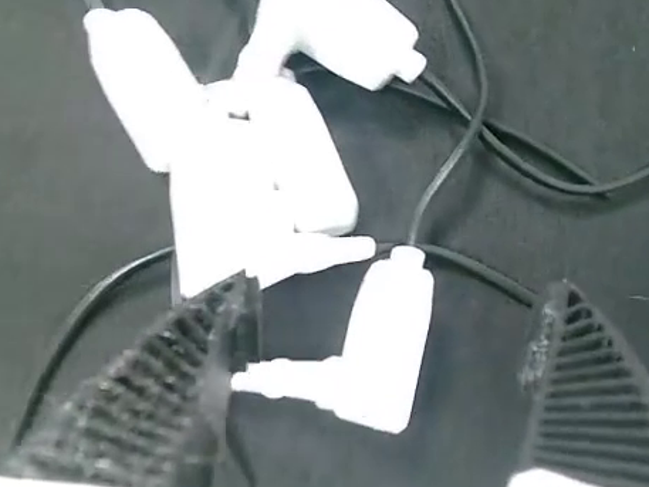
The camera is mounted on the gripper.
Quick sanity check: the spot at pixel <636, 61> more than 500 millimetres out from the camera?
no

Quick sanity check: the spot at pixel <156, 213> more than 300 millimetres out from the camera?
no

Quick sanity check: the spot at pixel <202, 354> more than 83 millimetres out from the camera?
yes

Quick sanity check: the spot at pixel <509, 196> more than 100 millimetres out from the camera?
yes

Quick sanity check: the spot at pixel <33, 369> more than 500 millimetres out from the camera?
no

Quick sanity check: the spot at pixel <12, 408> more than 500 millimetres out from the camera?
no

